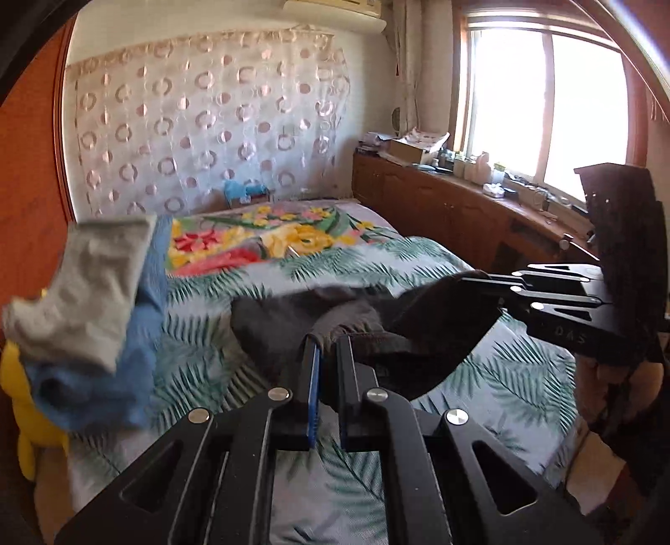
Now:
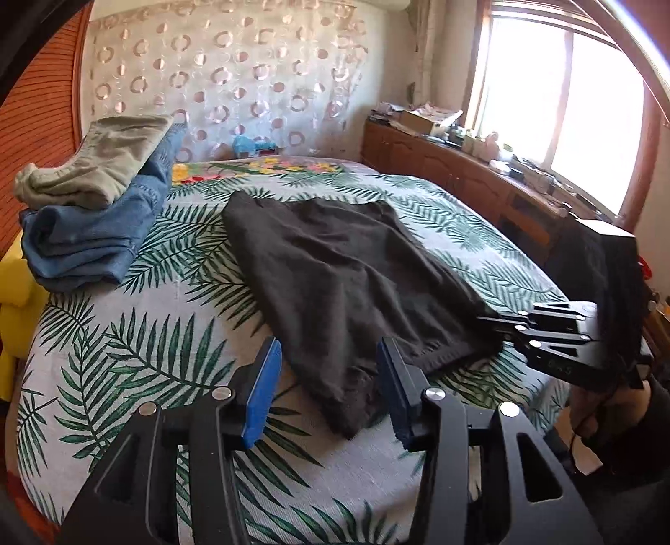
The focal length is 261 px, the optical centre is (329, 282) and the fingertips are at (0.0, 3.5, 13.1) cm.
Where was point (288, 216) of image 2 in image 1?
[294, 316]
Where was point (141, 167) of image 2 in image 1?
[133, 304]
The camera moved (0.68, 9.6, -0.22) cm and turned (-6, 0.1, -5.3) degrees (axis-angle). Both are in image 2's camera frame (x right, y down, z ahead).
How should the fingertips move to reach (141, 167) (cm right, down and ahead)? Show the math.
Same point in image 1: (133, 304)
Lens distortion: too large to triangulate
Depth by eye ≈ 18.4 cm
Right of the camera ≈ -18.1 cm
Down from the camera ≈ -11.1 cm
From the fingertips = (right, down, depth) - fingertips = (-18.1, -11.1, 18.4) - (0.0, 3.5, 13.1) = (-18.1, -14.6, 5.3) cm
Would closing now pinch that exact spot? no
